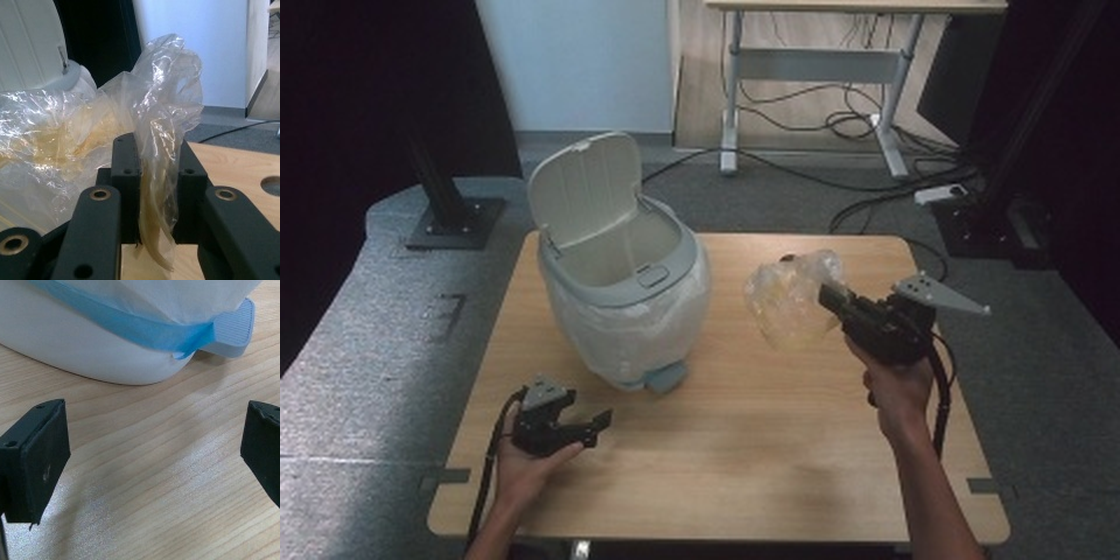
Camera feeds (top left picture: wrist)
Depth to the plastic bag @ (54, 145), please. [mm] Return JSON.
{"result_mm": 188}
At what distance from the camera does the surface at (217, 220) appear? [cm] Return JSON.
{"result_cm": 6.7}
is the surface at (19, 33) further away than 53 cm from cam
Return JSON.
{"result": false}
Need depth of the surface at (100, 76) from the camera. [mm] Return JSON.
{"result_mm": 1595}
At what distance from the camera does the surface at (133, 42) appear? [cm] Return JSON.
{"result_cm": 169.1}
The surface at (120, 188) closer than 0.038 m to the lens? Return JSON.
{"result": false}
